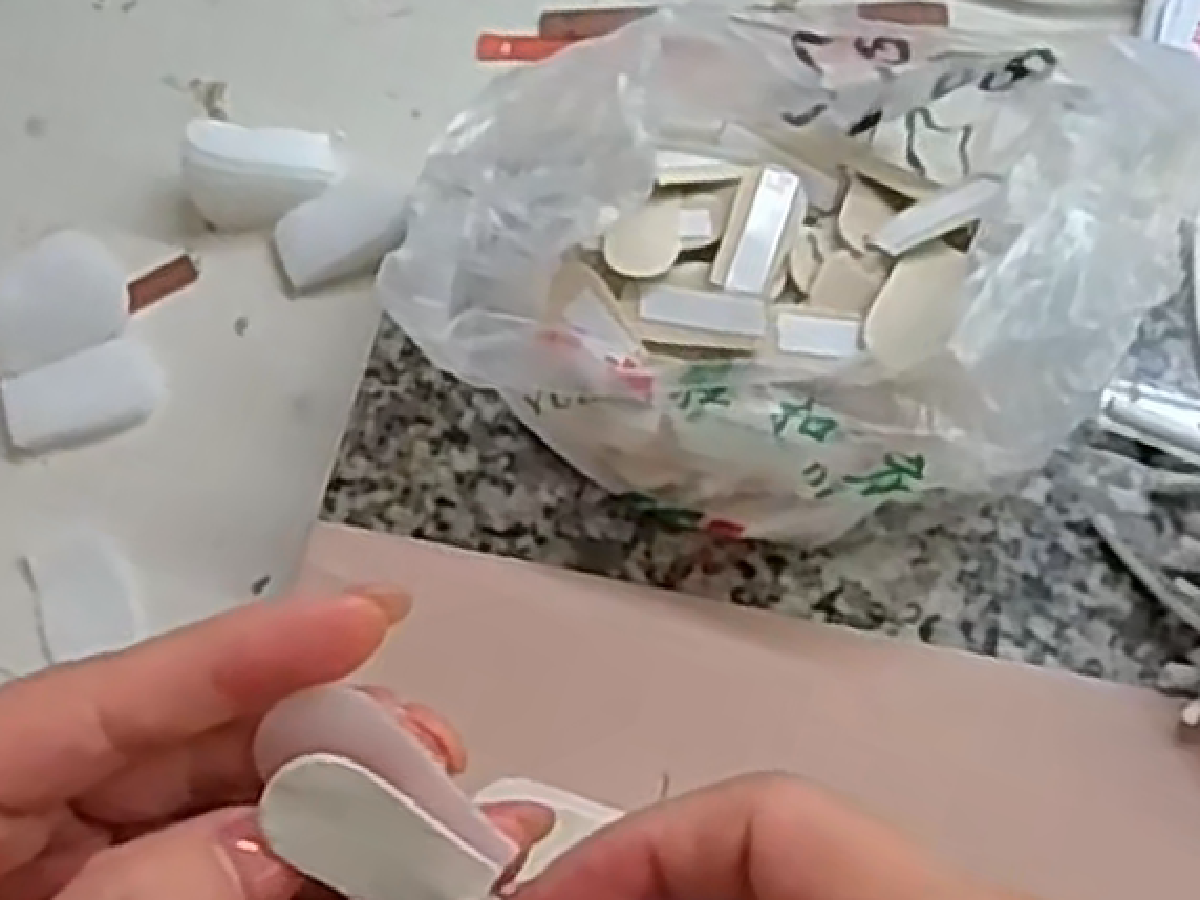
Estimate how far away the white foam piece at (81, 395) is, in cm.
42.5
